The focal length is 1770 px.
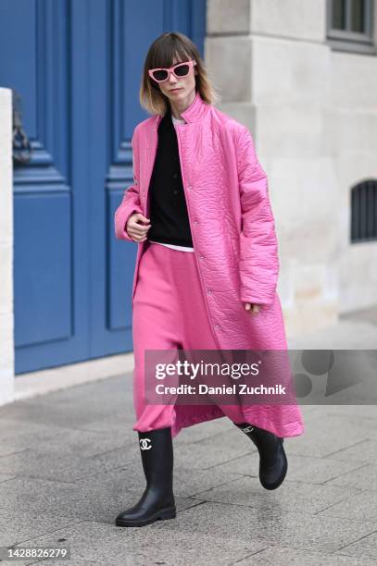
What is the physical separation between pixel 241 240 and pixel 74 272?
15.2 feet

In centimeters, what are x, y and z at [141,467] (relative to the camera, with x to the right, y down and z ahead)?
(-22, 86, 828)

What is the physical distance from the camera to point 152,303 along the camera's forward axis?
7.14 meters

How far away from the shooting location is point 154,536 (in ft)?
22.3

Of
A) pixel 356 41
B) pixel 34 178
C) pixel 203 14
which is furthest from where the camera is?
pixel 356 41

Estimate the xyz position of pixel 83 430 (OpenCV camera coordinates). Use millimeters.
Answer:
(-556, 785, 9409)

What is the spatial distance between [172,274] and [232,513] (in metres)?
1.02

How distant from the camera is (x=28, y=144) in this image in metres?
10.8

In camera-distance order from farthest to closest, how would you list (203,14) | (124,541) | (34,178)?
(203,14) > (34,178) > (124,541)

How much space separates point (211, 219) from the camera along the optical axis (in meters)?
7.01

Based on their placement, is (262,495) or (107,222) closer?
(262,495)

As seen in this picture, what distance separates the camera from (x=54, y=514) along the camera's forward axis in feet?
23.6

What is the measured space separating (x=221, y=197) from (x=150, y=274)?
0.44 m

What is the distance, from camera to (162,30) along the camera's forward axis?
491 inches

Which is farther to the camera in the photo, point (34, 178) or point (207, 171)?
point (34, 178)

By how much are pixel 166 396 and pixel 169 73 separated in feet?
4.22

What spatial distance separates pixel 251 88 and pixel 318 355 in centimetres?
199

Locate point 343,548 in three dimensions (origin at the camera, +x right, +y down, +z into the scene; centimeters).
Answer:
(57, 99, 658)

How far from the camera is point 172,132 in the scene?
23.7 ft

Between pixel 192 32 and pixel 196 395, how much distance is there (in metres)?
5.95

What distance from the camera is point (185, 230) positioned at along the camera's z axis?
23.3 ft

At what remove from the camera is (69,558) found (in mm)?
6404

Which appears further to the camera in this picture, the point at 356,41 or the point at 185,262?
the point at 356,41
